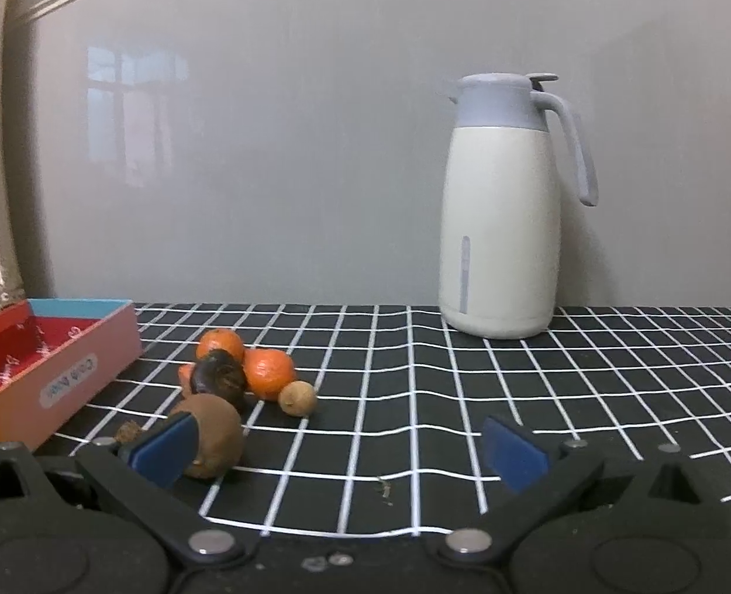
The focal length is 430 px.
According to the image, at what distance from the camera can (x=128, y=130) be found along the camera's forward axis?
53.4cm

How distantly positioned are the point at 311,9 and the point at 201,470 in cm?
53.0

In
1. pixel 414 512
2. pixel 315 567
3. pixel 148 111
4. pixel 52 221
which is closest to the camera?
pixel 315 567

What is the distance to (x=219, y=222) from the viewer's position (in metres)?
0.560

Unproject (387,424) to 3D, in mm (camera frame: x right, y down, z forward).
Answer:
(16, 87, 291)

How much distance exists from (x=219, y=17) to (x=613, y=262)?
621mm

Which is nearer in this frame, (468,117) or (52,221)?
(468,117)

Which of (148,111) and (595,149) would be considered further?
(148,111)

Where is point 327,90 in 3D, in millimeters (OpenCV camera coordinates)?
(-45, -257, 499)

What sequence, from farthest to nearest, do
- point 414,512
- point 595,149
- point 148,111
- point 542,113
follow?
1. point 148,111
2. point 595,149
3. point 542,113
4. point 414,512

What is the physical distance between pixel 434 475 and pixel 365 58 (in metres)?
0.470

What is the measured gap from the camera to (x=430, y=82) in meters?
0.485

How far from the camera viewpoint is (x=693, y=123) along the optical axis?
1.476 feet

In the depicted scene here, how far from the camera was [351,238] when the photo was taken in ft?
1.796

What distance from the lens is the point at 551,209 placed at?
395 mm

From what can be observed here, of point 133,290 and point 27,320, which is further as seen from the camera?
point 133,290

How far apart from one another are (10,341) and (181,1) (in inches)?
19.70

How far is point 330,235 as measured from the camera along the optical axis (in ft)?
1.801

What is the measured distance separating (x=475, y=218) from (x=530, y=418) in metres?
0.195

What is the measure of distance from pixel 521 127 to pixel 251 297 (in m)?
0.402

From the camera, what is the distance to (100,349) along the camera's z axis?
32.4 centimetres

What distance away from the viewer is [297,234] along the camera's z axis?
55.4 centimetres

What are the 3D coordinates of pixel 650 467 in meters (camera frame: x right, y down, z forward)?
(0.059, 0.034, 0.070)
